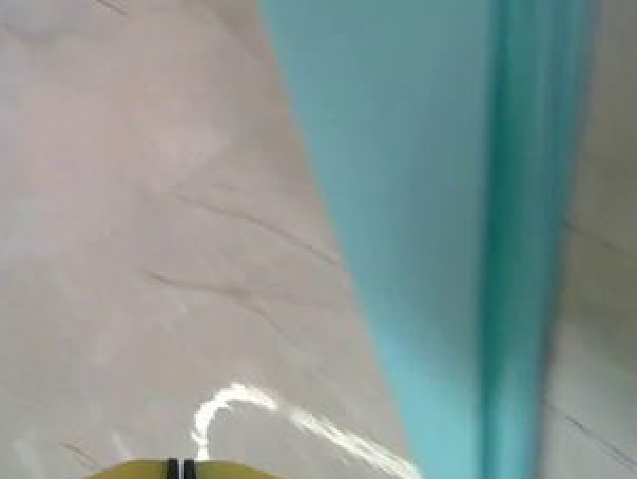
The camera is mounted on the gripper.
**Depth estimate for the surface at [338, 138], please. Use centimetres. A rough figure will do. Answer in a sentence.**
In this image, the depth of the surface at [338, 138] is roughly 11 cm.

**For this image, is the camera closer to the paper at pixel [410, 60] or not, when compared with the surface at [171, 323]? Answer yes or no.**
Yes

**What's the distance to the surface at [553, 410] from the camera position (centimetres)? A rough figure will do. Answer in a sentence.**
The estimated depth of the surface at [553, 410] from the camera is 11 cm.

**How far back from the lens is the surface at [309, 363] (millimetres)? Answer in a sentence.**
The surface at [309, 363] has a depth from the camera of 136 mm.

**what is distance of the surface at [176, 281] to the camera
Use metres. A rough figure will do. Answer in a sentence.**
The camera sees the surface at [176, 281] at a depth of 0.15 m.

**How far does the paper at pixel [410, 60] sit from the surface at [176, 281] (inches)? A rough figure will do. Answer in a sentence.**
distance from the surface at [176, 281] to the paper at pixel [410, 60] is roughly 3 in

